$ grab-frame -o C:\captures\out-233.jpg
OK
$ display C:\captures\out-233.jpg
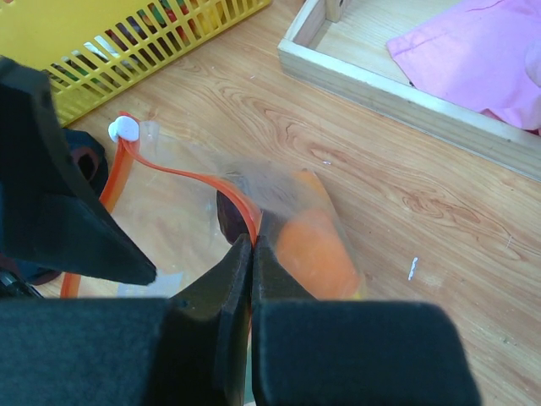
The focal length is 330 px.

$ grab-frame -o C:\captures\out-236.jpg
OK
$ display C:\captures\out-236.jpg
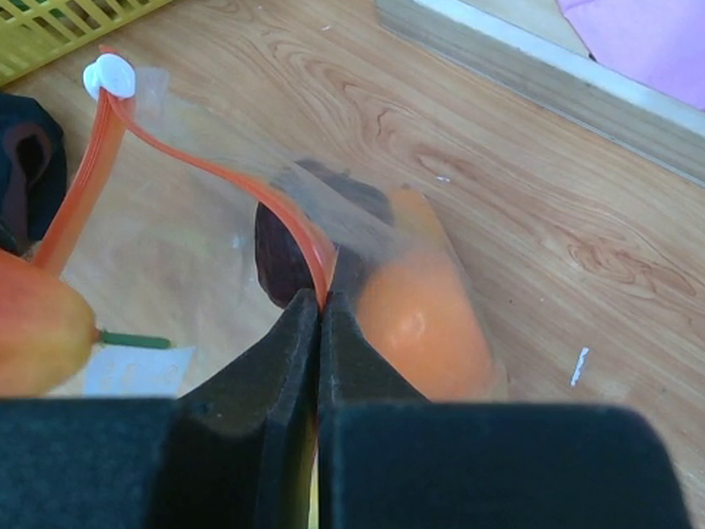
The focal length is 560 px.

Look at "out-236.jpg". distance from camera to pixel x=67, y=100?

0.474 metres

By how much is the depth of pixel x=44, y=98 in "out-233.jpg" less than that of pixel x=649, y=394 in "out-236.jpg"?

0.225 metres

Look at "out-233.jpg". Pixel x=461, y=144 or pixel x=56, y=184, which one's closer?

pixel x=56, y=184

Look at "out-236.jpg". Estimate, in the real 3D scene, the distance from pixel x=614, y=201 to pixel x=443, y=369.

0.210 metres

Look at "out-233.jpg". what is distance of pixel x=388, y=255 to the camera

0.367 metres

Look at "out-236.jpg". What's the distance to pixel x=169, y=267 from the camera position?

0.423 metres

